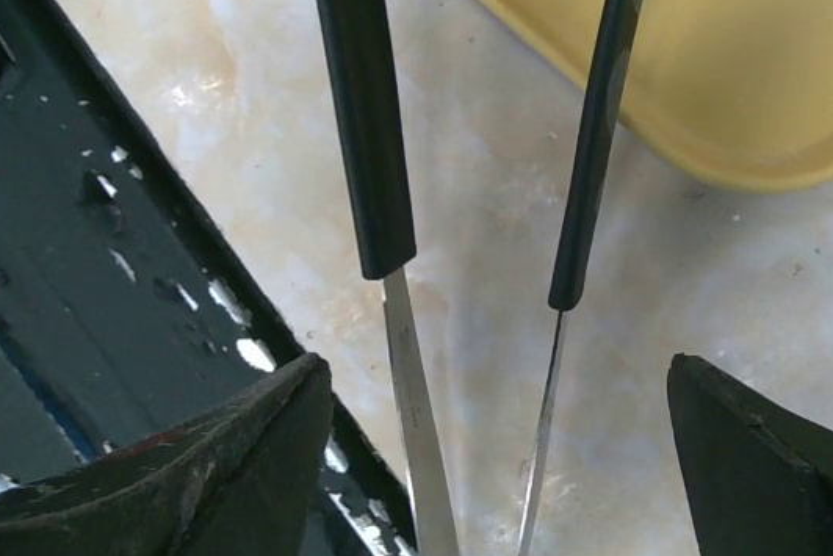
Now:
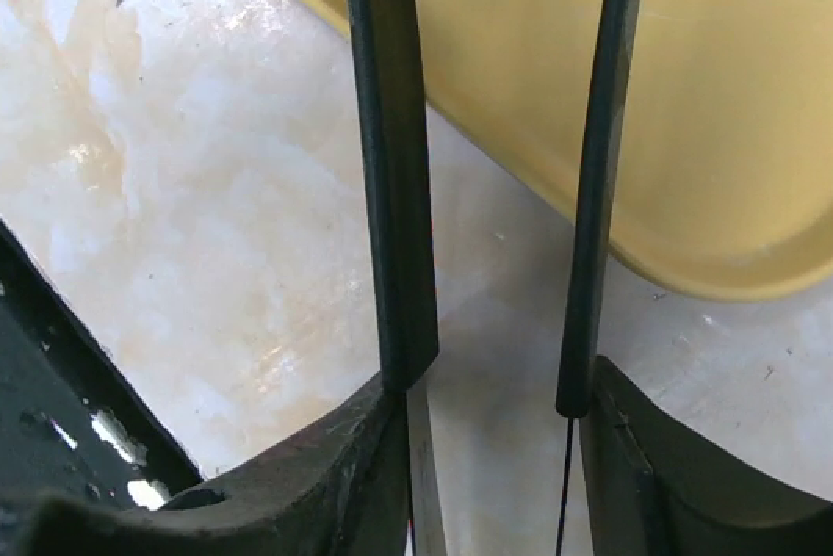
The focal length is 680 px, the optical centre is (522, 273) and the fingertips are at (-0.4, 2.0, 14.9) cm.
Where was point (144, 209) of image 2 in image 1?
[253, 107]
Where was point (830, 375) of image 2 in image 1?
out of view
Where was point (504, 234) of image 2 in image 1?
[555, 132]
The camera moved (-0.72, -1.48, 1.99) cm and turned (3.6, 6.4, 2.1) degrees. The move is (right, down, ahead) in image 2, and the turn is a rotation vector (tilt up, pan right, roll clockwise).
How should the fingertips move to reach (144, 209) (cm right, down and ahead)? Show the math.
Same point in image 1: (253, 107)
Lens distortion: small
With the camera's turn undone = (253, 107) rotated by (-3.6, -6.4, -2.1) degrees = (160, 156)
Shift in y = 156 - 209 = -53 px
Pixels from centre = 156 - 273 = -117 px
Depth = (focal length * move down - pixels from centre * move ahead) / shift = (680 * (-1.48) - (-117) * 1.99) / (-53) = (-1006.4 - (-232.83)) / (-53) = -773.57 / (-53) = 14.6 cm
Right of the camera = (x - centre x) * depth / focal length = (144 - 522) * 14.6 / 680 = -8.1 cm
Down from the camera = (y - centre y) * depth / focal length = (209 - 273) * 14.6 / 680 = -1.4 cm
From the fingertips = (right, down, depth) - fingertips = (-8.1, -1.4, 14.6) - (-0.4, 2.0, 14.9) = (-7.7, -3.4, -0.3) cm
Would the fingertips close on that exact spot? no
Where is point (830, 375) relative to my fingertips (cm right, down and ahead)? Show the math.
Same point in image 1: out of view, so can't triangulate
Depth ~ 15.4 cm
Right of the camera = (x - centre x) * depth / focal length = (830 - 522) * 15.4 / 680 = 7.0 cm
Down from the camera = (y - centre y) * depth / focal length = (375 - 273) * 15.4 / 680 = 2.3 cm
From the fingertips = (right, down, depth) - fingertips = (7.0, 2.3, 15.4) - (-0.4, 2.0, 14.9) = (7.4, 0.3, 0.5) cm
Would the fingertips close on that exact spot? no
